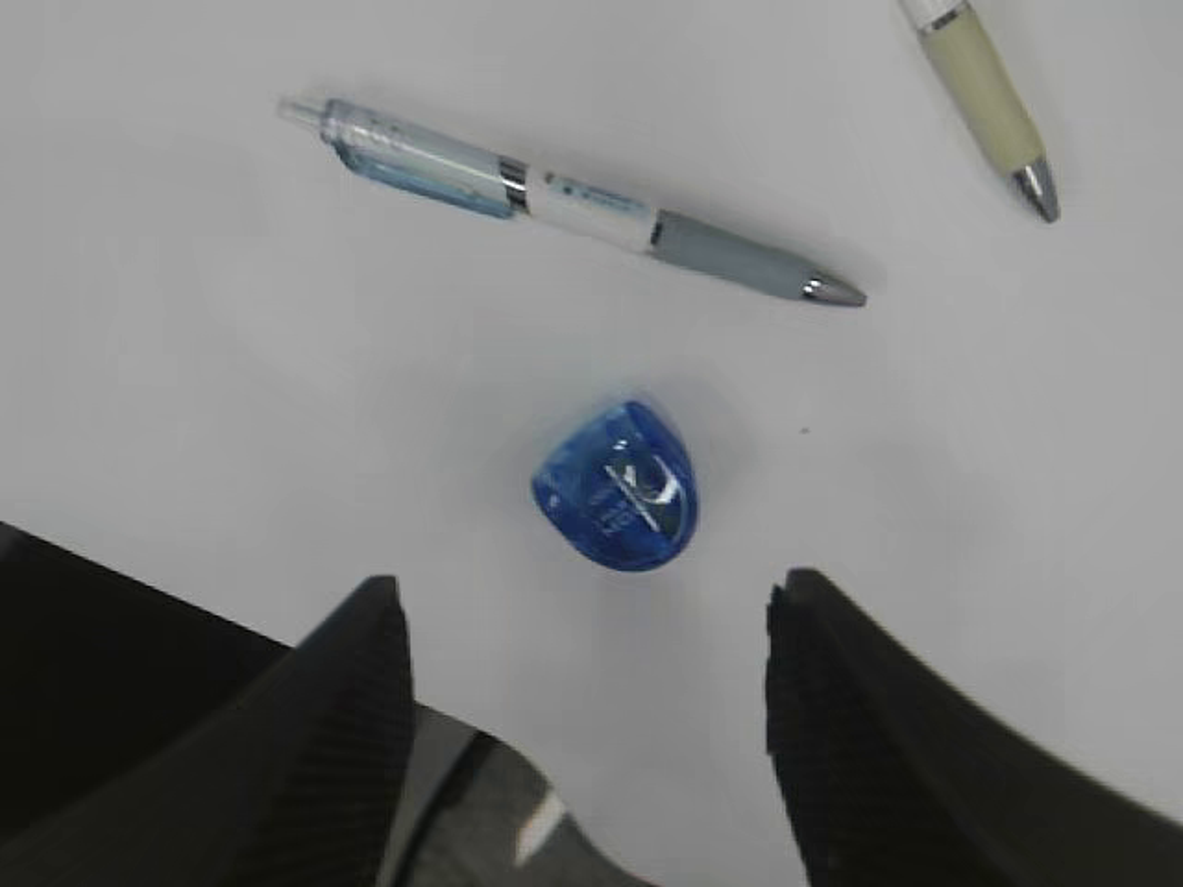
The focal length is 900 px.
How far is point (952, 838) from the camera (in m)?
0.065
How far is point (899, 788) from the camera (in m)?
0.076
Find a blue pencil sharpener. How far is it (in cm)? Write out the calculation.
Location: (618, 483)
Endpoints: (574, 433), (677, 554)
Size in pixels = √((677 − 574)² + (554 − 433)²) = 159 px
True size ≈ 4.1 cm
Depth = focal length × true size ÷ size in pixels = 900 × 4.1 ÷ 159 = 23.2 cm
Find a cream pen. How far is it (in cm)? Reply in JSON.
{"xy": [982, 84], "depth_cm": 20.7}
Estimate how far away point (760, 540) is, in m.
0.251
